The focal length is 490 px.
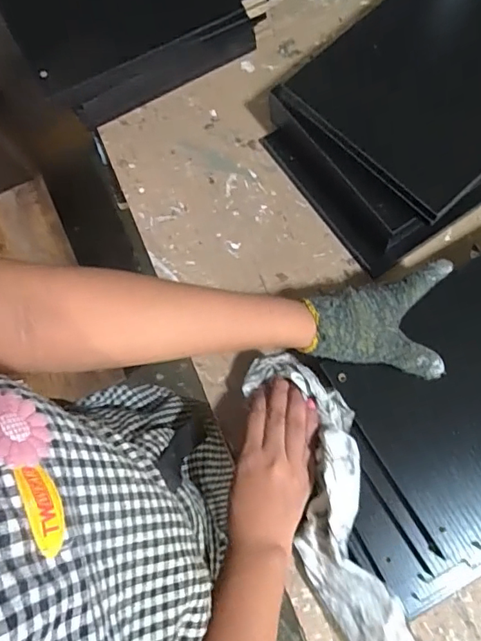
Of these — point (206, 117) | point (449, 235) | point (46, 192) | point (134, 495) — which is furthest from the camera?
point (46, 192)

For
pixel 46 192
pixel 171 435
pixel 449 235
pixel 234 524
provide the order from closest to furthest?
pixel 234 524 < pixel 171 435 < pixel 449 235 < pixel 46 192

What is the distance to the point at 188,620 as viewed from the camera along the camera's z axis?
325mm

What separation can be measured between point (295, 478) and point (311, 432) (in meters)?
0.05

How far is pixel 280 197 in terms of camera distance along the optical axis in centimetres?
61.3

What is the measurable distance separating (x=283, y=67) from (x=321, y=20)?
0.09m

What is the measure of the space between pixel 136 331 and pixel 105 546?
170 mm

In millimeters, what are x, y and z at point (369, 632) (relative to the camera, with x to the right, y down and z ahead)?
(115, 278, 416)

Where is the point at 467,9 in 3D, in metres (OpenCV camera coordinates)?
(0.248, -0.338, 0.539)

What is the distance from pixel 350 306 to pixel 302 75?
302mm

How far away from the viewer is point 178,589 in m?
0.31

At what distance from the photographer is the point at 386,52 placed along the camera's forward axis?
56.0cm

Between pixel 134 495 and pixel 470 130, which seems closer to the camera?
pixel 134 495

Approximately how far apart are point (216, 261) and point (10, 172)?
116.5 cm

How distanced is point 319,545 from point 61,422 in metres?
0.29

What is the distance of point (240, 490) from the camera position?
1.402 feet

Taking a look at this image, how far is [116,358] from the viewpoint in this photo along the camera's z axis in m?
0.40

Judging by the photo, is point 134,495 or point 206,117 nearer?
point 134,495

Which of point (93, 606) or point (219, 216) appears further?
point (219, 216)

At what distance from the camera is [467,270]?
50.6cm

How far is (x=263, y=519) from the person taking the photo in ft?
1.38

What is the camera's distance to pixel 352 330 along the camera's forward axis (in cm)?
43.2

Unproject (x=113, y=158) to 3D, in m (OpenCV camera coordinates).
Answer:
(-0.158, -0.203, 0.648)
